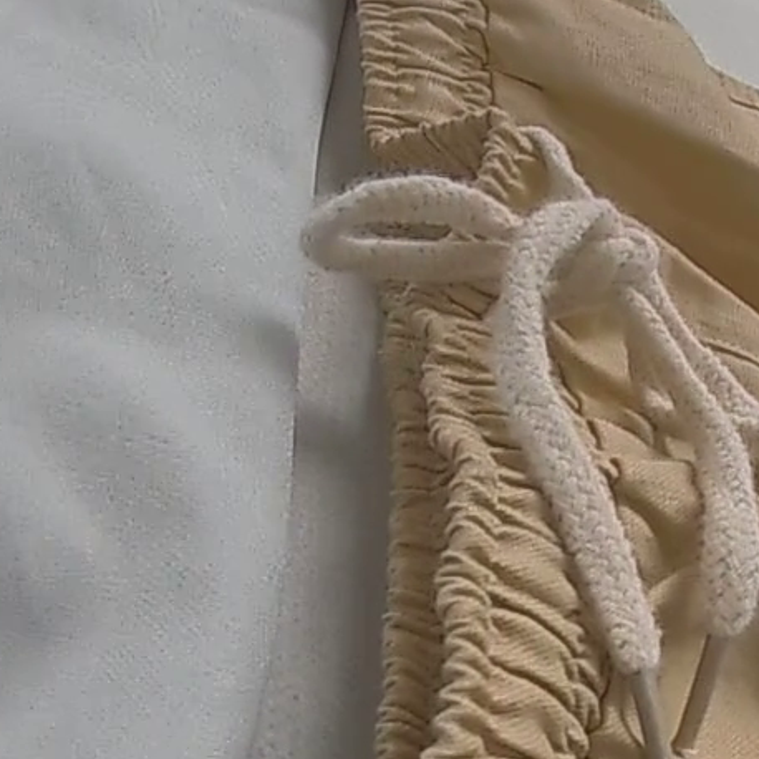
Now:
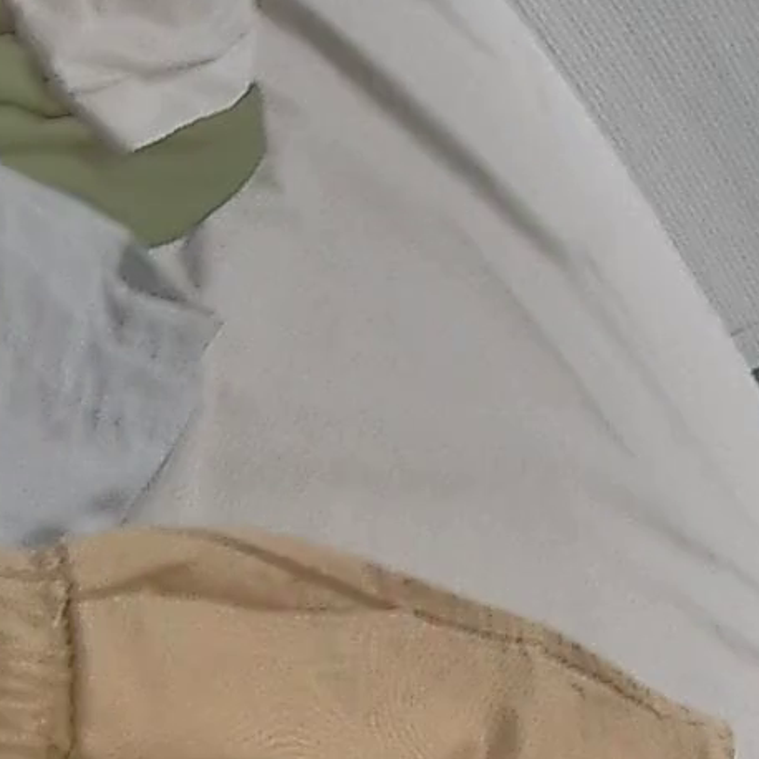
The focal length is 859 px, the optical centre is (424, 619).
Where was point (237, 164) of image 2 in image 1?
out of view
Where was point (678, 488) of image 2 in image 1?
out of view
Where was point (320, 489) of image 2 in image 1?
hidden
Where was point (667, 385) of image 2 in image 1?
out of view
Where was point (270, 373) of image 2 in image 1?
out of view
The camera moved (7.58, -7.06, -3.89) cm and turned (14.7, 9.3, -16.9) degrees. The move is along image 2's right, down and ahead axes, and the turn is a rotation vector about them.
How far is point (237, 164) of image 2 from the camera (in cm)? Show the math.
In image 1: out of view, so can't triangulate
Depth ≈ 34.5 cm
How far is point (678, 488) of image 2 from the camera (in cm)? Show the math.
In image 1: out of view, so can't triangulate
Depth ≈ 69.3 cm
